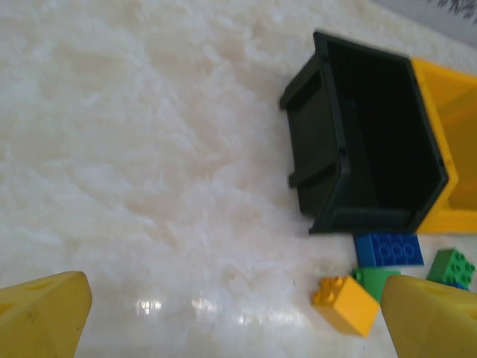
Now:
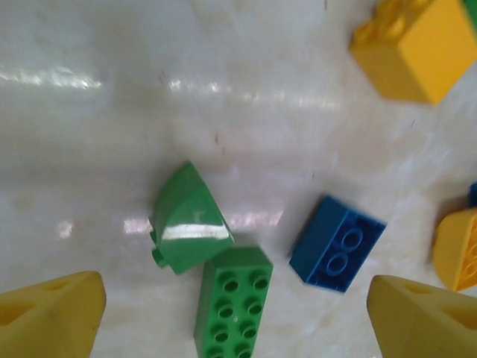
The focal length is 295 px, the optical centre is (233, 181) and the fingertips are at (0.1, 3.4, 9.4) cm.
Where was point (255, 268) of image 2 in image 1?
out of view
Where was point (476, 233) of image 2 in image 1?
out of view
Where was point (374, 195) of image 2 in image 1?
out of view
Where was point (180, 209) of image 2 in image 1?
out of view
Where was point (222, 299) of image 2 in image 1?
out of view
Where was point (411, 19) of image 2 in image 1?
[336, 293]
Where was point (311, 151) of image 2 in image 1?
out of view
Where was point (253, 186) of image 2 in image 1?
out of view
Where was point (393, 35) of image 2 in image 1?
[330, 300]
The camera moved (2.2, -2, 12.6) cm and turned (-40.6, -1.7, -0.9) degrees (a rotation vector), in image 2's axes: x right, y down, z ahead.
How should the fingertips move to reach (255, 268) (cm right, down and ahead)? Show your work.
Same point in image 1: out of view, so can't triangulate
Depth by eye ≈ 15.0 cm
Right of the camera = (x - centre x) · depth / focal length = (255 - 233) · 15.0 / 295 = 1.1 cm
Down from the camera = (y - centre y) · depth / focal length = (268 - 181) · 15.0 / 295 = 4.4 cm
Offset = (right, down, depth) - fingertips = (1.1, 4.4, 15.0) - (0.1, 3.4, 9.4) = (1.0, 1.0, 5.6) cm
Between the fingers? no
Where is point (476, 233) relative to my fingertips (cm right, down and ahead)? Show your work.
Same point in image 1: out of view, so can't triangulate
Depth by eye ≈ 19.2 cm
Right of the camera ≈ 16.1 cm
Down from the camera ≈ 3.4 cm
Offset = (right, down, depth) - fingertips = (16.1, 3.4, 19.2) - (0.1, 3.4, 9.4) = (16.0, 0.0, 9.8) cm
Between the fingers? no
